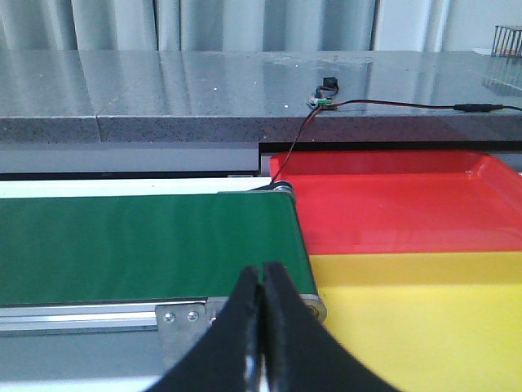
The yellow tray at (432,320): left or right of the hand?
(A) right (B) left
Answer: (A) right
Please report the distance between the lens and the yellow tray at (432,320).
(A) 0.725 m (B) 0.342 m (C) 1.534 m
Answer: (B) 0.342 m
Find the left/right offset of the red tray at (367,202) relative to the tips of the gripper.
(A) 0.139 m to the right (B) 0.139 m to the left
Answer: (A) 0.139 m to the right
How far forward is the red tray at (367,202), measured from the fingertips along where the gripper points?
(A) 0.212 m (B) 0.395 m (C) 0.113 m
Answer: (B) 0.395 m
From the gripper's perspective, how far above or below its aim is the yellow tray at (432,320)?
(A) 0.155 m up (B) 0.155 m down
Answer: (B) 0.155 m down
